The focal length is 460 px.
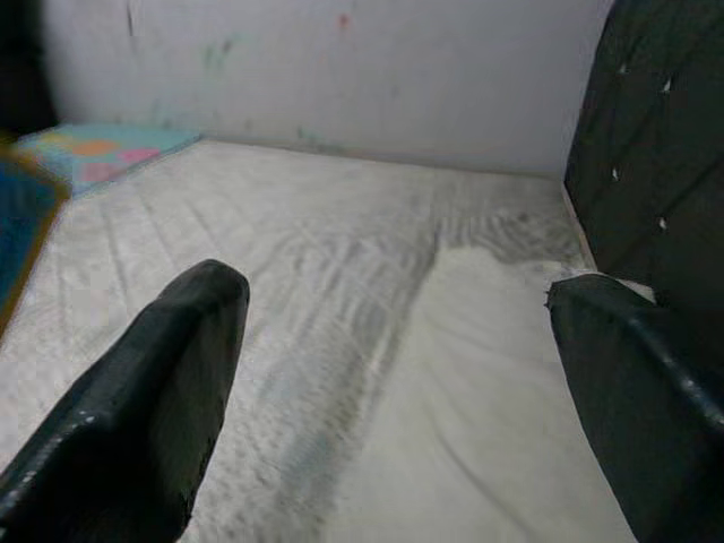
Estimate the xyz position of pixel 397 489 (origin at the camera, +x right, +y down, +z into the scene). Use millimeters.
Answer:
(29, 182, 374)

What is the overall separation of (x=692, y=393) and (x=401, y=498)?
0.348m

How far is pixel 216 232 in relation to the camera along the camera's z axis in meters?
1.011

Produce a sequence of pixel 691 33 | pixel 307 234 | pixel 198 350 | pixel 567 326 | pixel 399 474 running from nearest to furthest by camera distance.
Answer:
pixel 198 350, pixel 567 326, pixel 399 474, pixel 691 33, pixel 307 234

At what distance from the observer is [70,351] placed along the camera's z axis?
67.5 centimetres

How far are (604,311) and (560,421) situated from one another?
0.358 metres

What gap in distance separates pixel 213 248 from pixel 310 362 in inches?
15.80

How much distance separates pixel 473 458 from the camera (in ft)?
1.218

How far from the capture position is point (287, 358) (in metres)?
0.680

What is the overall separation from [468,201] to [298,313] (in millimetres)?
623

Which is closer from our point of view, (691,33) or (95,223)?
(691,33)

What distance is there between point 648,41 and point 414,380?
79.7cm

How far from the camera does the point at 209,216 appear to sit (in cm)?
107.8

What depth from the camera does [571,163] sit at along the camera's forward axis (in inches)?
49.64

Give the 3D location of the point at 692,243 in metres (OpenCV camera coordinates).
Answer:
(0.433, -0.028, 0.601)

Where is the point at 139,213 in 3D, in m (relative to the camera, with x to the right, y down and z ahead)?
(-0.526, -0.123, 1.088)

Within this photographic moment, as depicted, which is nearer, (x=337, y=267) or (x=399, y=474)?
(x=399, y=474)

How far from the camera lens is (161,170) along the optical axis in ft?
4.404

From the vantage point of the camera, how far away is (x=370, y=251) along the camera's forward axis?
960 mm

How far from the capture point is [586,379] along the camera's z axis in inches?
3.48

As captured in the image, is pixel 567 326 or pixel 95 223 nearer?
pixel 567 326

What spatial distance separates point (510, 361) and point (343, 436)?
232 mm

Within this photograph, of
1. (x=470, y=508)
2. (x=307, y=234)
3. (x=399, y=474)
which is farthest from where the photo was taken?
(x=307, y=234)
